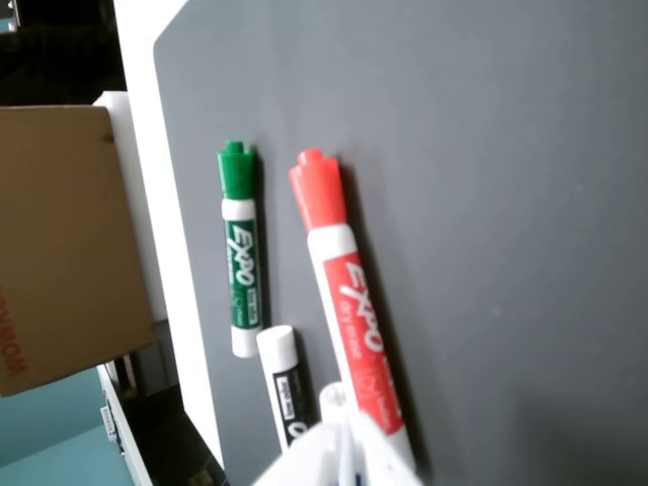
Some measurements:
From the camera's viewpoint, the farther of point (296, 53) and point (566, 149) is point (296, 53).
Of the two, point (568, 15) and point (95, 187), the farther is point (95, 187).
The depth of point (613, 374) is 2.9 in.
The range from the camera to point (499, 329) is 3.6 in.
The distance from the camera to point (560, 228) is 3.0 in.
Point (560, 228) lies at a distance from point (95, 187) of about 24.8 in.
